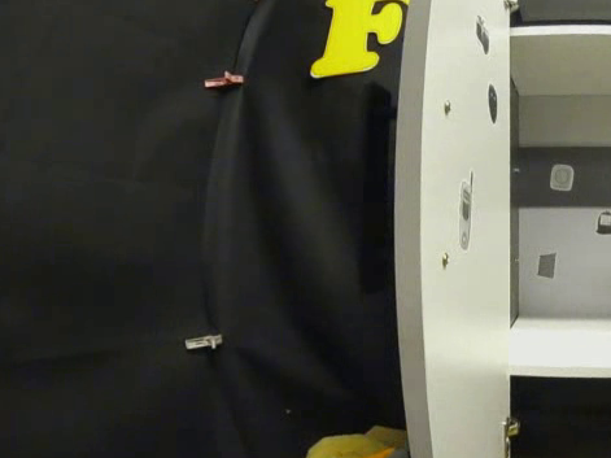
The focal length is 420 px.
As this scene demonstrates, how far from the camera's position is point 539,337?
467mm

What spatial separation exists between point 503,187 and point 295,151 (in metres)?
0.707

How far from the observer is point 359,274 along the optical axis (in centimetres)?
91.5

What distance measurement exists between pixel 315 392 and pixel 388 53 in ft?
3.083

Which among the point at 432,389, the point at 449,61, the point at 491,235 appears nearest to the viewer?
the point at 432,389

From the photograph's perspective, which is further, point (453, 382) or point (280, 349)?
point (280, 349)

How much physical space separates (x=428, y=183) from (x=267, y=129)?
89.4cm

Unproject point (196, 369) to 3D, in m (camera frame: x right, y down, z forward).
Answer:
(-0.297, 0.358, 0.951)

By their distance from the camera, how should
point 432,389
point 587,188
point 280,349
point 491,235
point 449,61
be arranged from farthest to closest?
1. point 280,349
2. point 587,188
3. point 491,235
4. point 449,61
5. point 432,389

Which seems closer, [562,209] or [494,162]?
[494,162]

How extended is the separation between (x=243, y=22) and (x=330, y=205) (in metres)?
0.742

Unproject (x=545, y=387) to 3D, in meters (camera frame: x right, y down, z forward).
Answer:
(0.382, 0.311, 0.565)

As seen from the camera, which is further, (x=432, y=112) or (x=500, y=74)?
(x=500, y=74)

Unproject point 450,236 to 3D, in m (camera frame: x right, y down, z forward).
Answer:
(0.085, 0.005, 0.234)

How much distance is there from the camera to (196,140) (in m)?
1.045

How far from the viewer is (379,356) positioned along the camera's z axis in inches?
35.30

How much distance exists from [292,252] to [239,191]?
229 mm

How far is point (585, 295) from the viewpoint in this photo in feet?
1.824

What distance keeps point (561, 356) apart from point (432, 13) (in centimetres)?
41.6

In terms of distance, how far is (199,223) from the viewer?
1038mm

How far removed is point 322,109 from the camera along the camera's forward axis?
3.298 feet

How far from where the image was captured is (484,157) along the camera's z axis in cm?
30.1

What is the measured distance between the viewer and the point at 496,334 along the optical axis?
329 millimetres
